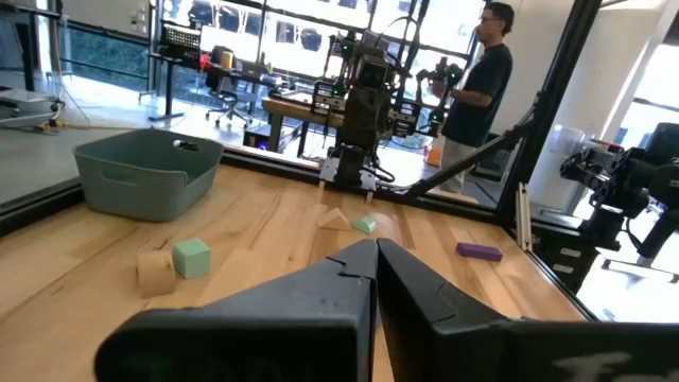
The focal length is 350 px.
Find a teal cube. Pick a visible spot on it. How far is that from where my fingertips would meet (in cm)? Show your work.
Where the fingertips would meet: pixel (374, 254), depth ≈ 11.0 cm
Teal cube: pixel (192, 254), depth ≈ 36.7 cm
Forward = object depth − fingertip depth = 36.7 − 11.0 = 25.7 cm
Right of the fingertips ≈ -17.1 cm
Down from the fingertips ≈ 4.5 cm
Total distance = √(forward² + right² + down²) = √(25.7² + (-17.1)² + 4.5²) = 31.2 cm
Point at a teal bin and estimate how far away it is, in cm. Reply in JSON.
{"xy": [138, 171], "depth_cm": 42.3}
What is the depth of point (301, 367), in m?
0.036
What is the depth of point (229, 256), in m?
0.429
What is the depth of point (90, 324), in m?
0.289
